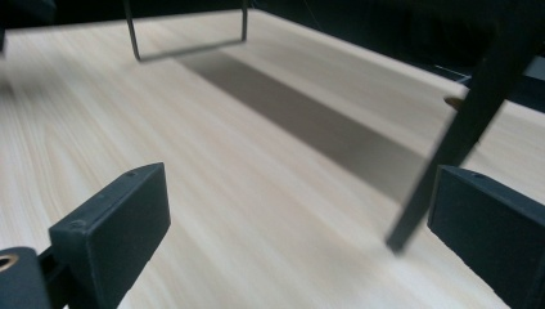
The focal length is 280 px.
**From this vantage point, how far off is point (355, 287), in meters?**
0.173 m from the camera.

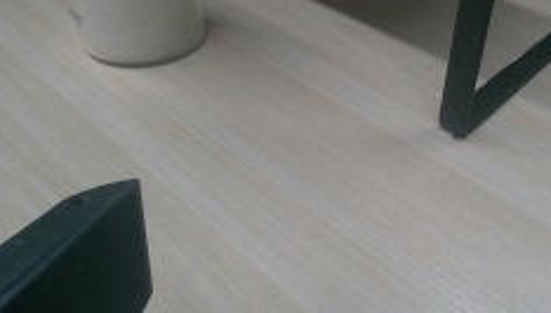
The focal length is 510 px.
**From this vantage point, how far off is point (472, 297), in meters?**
0.172 m from the camera.

